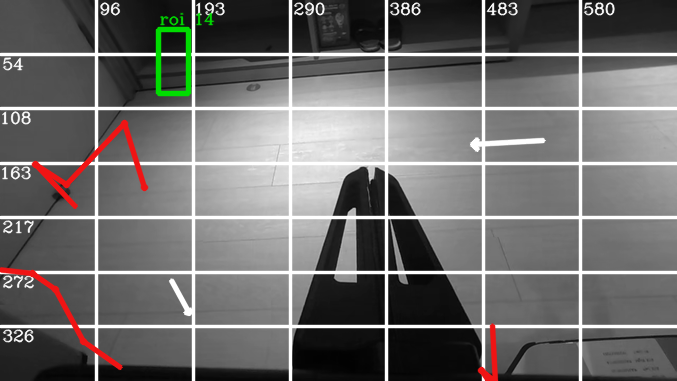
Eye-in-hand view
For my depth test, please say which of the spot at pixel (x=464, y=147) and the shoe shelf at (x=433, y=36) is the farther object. shoe shelf at (x=433, y=36)
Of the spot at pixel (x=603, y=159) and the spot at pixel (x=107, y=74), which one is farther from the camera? spot at pixel (x=107, y=74)
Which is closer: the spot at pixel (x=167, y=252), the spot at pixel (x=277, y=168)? spot at pixel (x=167, y=252)
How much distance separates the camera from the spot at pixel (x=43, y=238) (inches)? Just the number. 39
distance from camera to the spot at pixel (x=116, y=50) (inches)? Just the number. 54
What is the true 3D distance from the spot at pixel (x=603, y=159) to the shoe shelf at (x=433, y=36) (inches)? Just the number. 32
